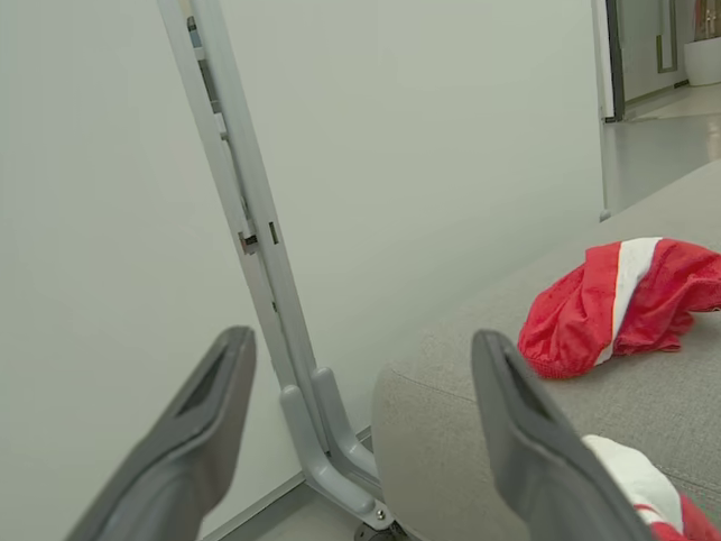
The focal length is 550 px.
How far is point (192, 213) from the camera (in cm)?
76.8
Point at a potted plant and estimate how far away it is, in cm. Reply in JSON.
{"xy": [708, 54], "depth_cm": 433.6}
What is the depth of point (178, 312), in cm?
77.6
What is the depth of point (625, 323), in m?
0.512
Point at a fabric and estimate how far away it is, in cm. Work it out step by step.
Pixel: (612, 312)
Edges: (610, 243), (639, 353)
Apparent span = sqrt((639 - 610)^2 + (353 - 243)^2) = 114 px
Physical span ≈ 11.1 cm
Distance from the camera = focal length * physical span / apparent span = 550 * 11.1 / 114 = 53.6 cm
